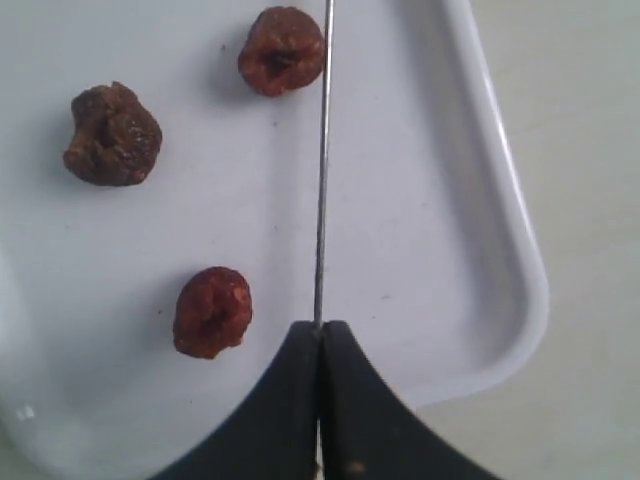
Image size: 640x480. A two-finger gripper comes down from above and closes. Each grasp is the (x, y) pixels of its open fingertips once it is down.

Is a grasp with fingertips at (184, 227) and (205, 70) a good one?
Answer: No

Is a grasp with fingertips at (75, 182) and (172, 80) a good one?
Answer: Yes

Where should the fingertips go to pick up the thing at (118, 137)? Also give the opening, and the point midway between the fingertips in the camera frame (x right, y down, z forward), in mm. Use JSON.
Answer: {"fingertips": [[63, 129], [201, 141]], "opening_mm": 47, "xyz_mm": [-60, -27, 161]}

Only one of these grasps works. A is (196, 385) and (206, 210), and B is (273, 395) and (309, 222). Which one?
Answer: A

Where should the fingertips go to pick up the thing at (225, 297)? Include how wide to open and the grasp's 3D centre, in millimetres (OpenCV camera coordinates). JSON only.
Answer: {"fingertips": [[170, 254], [274, 350]], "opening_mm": 48, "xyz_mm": [-32, 28, 167]}

